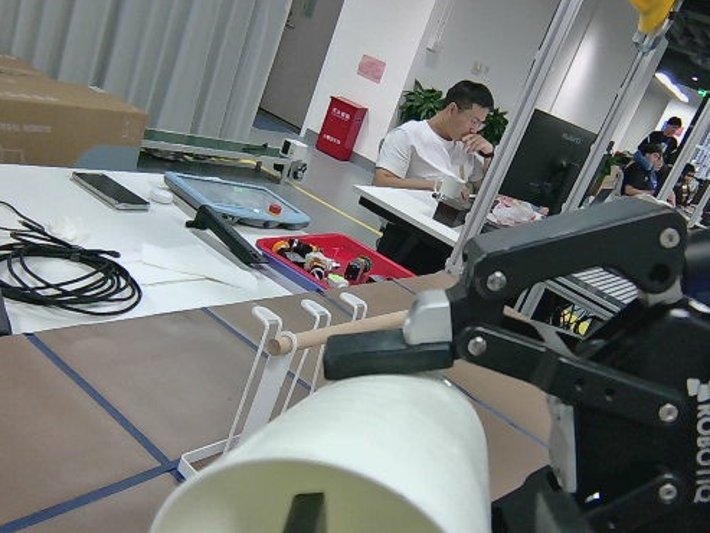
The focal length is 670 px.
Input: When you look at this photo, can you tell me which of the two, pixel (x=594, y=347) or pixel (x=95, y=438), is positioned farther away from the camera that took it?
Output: pixel (x=95, y=438)
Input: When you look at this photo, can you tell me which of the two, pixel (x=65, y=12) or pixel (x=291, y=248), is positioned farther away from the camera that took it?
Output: pixel (x=65, y=12)
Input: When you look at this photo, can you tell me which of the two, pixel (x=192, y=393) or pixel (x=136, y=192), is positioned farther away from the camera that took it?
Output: pixel (x=136, y=192)
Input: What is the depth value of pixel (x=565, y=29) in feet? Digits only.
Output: 4.2
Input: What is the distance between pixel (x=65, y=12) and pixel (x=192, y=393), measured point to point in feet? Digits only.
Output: 11.5
